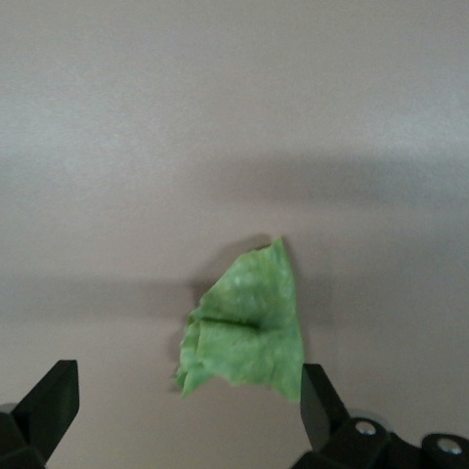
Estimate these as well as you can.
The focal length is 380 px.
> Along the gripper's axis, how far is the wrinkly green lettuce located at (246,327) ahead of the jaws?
Around 0.095 metres to go.
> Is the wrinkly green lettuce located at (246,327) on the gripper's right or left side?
Pretty sure it's right.
